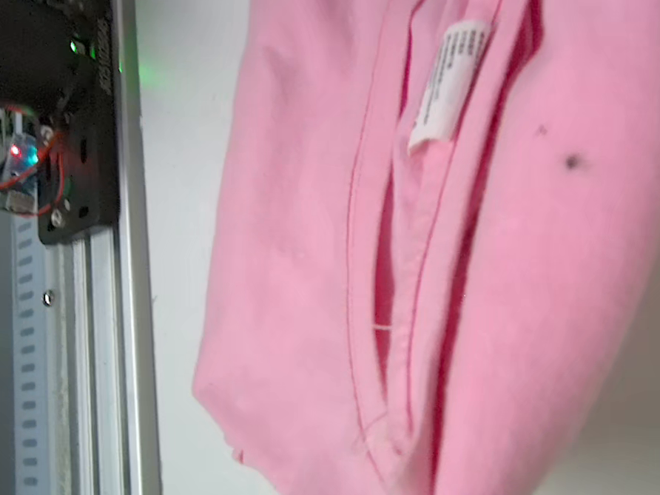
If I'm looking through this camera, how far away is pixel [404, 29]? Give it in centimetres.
Depth: 16.9 centimetres.
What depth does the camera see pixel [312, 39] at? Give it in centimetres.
Its depth is about 20.0 centimetres.
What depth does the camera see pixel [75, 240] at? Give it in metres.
0.350 metres or so.
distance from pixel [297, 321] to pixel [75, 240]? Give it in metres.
roughly 0.210 metres
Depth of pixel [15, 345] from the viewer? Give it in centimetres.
About 38.5 centimetres from the camera.
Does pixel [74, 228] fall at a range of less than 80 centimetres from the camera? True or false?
True
